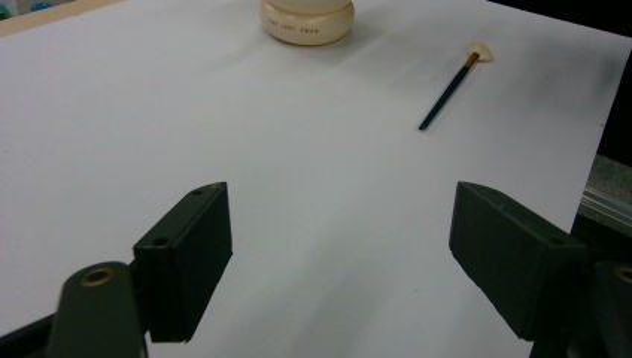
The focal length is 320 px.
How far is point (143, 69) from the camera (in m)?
0.291
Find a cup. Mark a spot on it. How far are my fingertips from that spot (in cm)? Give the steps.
Where the fingertips would meet: at (343, 200), depth ≈ 11.4 cm
Cup: at (307, 18), depth ≈ 30.8 cm
Forward = object depth - fingertip depth = 30.8 - 11.4 = 19.4 cm
Right of the fingertips ≈ -1.8 cm
Down from the fingertips ≈ -16.1 cm
Distance = sqrt(forward^2 + right^2 + down^2) = sqrt(19.4^2 + (-1.8)^2 + (-16.1)^2) = 25.3 cm
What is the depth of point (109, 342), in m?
0.048
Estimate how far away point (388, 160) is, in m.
0.240
